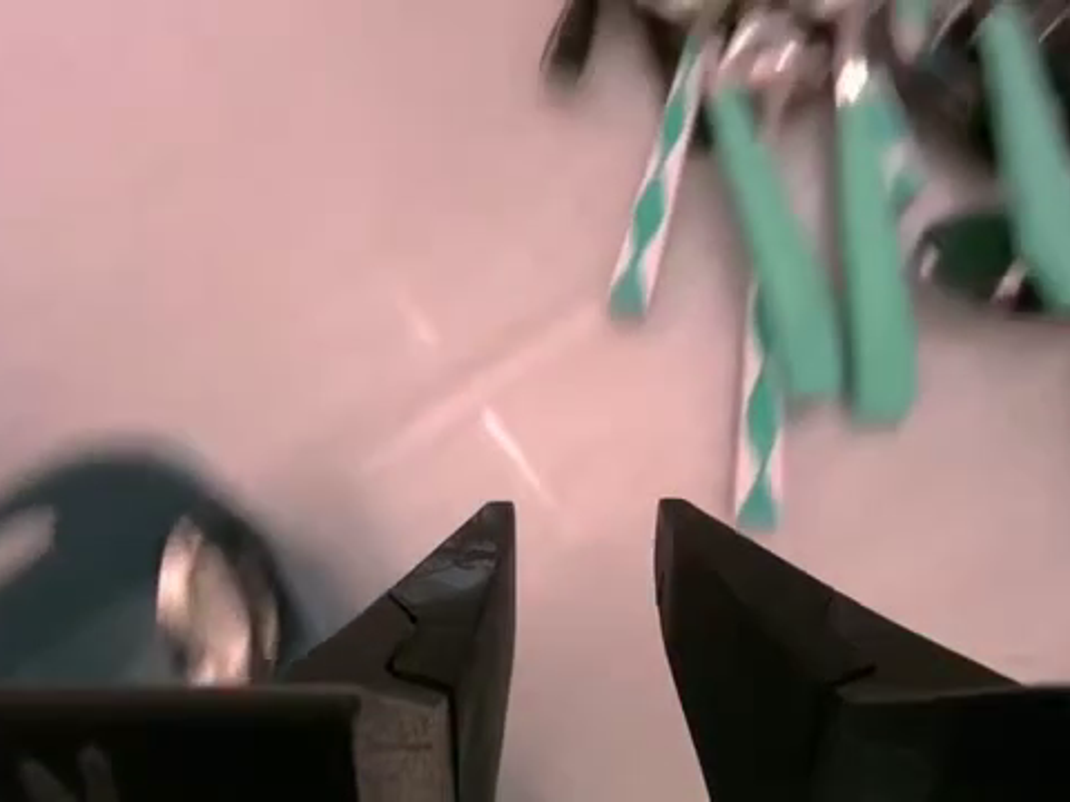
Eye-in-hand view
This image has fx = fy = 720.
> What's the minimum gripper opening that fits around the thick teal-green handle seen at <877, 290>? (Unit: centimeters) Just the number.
1.7
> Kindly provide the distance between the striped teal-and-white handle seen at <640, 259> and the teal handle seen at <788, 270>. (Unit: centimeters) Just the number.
4.7
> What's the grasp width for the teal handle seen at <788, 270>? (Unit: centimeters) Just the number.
1.9
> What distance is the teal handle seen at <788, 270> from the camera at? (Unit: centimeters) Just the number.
22.7
